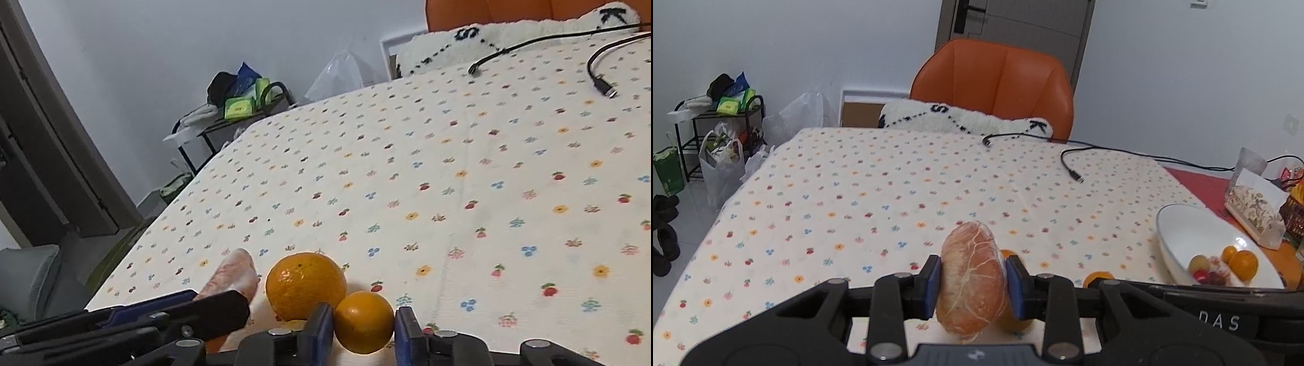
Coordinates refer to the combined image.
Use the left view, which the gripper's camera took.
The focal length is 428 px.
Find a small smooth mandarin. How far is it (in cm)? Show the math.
Location: (365, 322)
Edges: (362, 354), (365, 291)
Apparent size = √((365 - 362)² + (354 - 291)²) = 63 px
Actual size ≈ 2.1 cm
Depth = focal length · actual size / apparent size = 428 · 2.1 / 63 = 14.3 cm
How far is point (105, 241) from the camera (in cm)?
257.7
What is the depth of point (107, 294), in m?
0.329
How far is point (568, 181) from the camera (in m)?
0.225
